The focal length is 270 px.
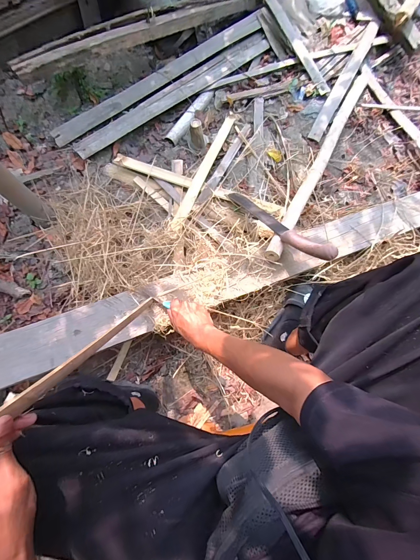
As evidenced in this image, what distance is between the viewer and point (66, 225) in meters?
0.785

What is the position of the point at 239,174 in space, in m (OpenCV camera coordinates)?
(0.099, -0.353, 0.894)

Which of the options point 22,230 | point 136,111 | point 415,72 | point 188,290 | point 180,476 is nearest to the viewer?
point 180,476

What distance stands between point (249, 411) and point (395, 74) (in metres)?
1.387

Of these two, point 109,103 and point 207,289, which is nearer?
point 207,289

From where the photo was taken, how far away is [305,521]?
1.003ft

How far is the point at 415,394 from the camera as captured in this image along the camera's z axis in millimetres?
351

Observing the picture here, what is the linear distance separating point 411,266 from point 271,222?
0.386m

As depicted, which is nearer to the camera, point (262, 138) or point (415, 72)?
point (262, 138)

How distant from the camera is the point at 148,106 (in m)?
0.963

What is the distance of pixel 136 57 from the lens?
109.7 cm

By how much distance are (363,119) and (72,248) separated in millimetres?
1096

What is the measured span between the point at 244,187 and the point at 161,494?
813 mm

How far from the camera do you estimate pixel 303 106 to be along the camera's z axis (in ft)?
3.244

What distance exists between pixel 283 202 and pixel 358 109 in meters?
0.509

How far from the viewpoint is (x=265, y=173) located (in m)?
0.888

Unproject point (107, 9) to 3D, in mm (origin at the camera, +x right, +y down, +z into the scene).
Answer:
(-420, -1107, 1098)

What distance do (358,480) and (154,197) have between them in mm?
836

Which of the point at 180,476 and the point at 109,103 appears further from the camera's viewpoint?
the point at 109,103

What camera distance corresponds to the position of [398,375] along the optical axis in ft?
1.169

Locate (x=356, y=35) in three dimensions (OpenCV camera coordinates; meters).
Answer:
(0.591, -0.991, 1.085)

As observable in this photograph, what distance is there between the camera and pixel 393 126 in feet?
3.176

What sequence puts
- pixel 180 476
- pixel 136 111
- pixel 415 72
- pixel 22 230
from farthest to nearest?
pixel 415 72 > pixel 136 111 > pixel 22 230 > pixel 180 476
